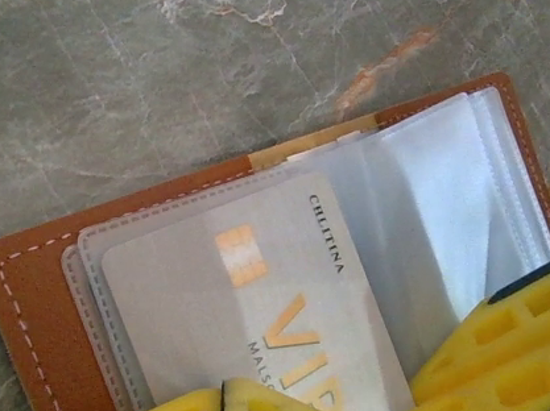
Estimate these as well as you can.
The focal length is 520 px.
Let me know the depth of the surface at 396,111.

14.1 cm.

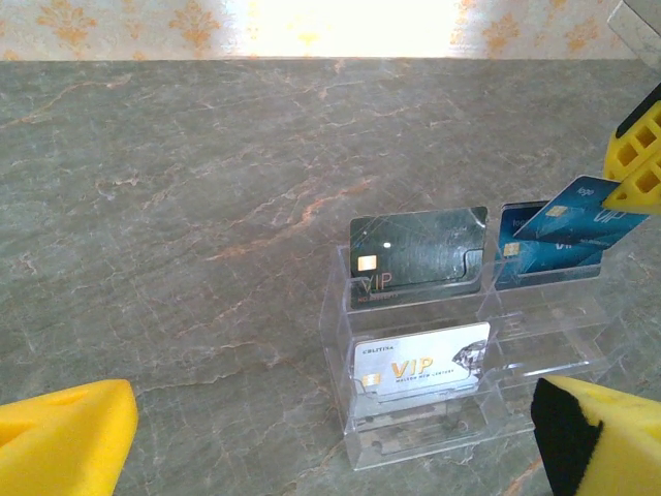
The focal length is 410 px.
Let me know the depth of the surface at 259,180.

39.5 cm.

